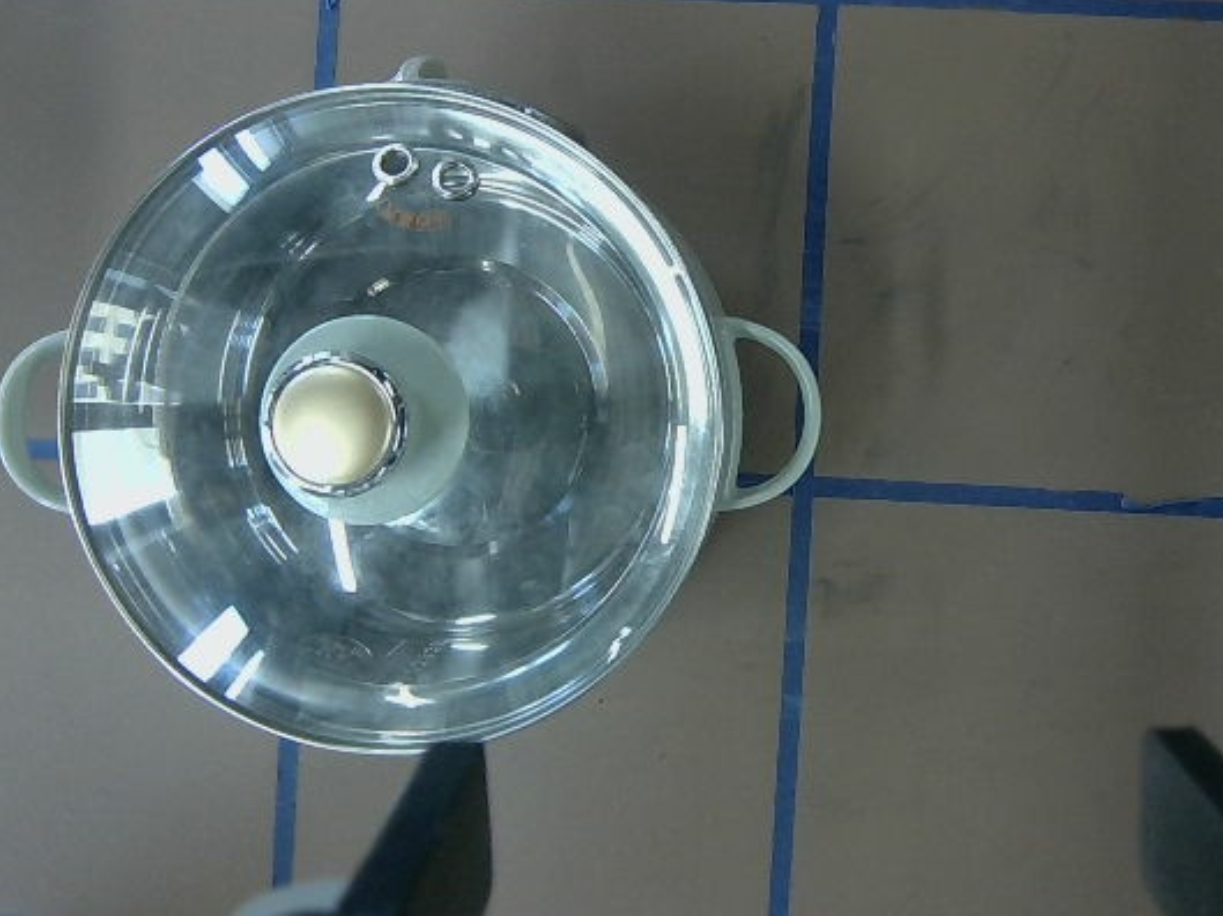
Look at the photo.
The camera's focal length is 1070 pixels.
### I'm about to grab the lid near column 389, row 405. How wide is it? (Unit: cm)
23.8 centimeters

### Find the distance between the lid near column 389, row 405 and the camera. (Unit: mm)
The lid near column 389, row 405 sits about 328 millimeters away.

